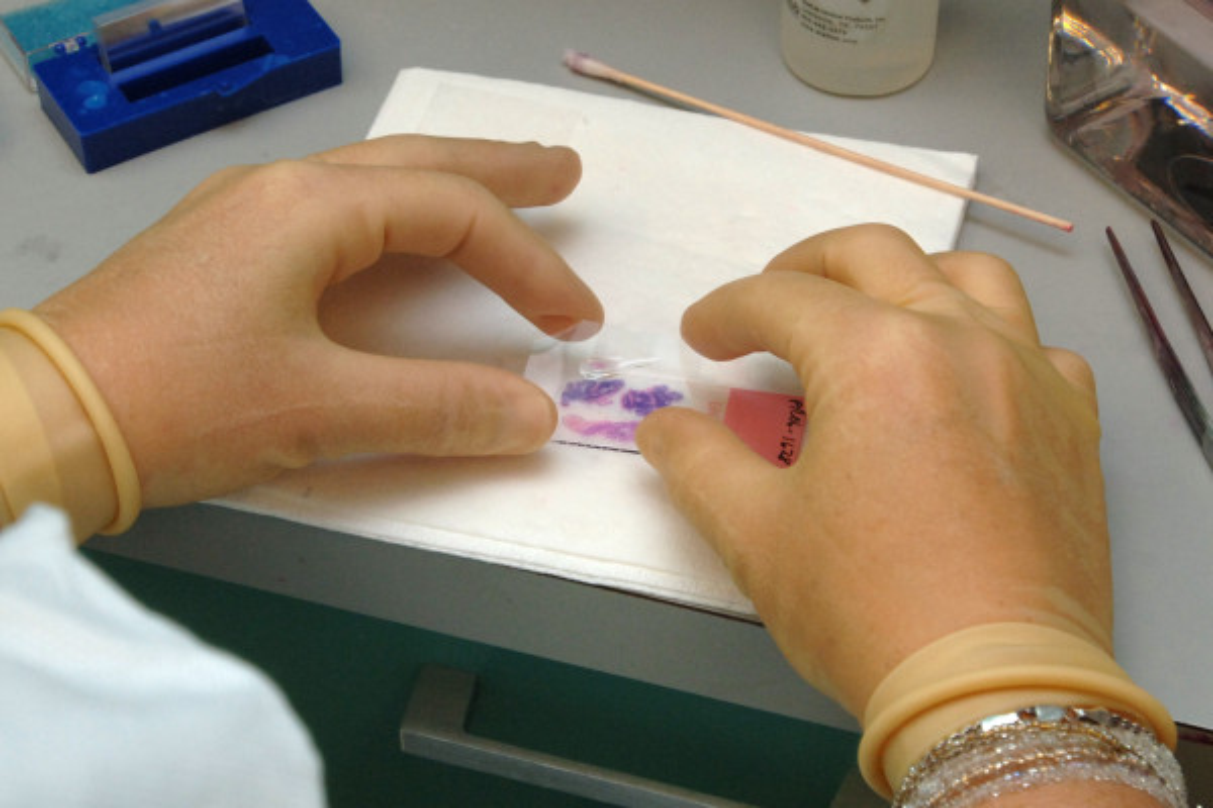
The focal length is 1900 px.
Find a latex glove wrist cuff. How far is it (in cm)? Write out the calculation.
Location: (989, 691)
Endpoints: (864, 716), (1118, 667)
Size in the image = √((1118 - 864)² + (716 - 667)²) = 259 px
Physical size ≈ 5.2 cm
Distance = focal length × physical size / size in the image = 1900 × 5.2 / 259 = 38.1 cm
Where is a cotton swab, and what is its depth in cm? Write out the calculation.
Location: (803, 140)
Endpoints: (565, 59), (1070, 229)
Size in the image = √((1070 - 565)² + (229 - 59)²) = 533 px
Physical size ≈ 15.8 cm
Distance = focal length × physical size / size in the image = 1900 × 15.8 / 533 = 56.3 cm
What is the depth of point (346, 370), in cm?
43.7
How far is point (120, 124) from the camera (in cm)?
52.5
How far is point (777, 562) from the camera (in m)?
0.413
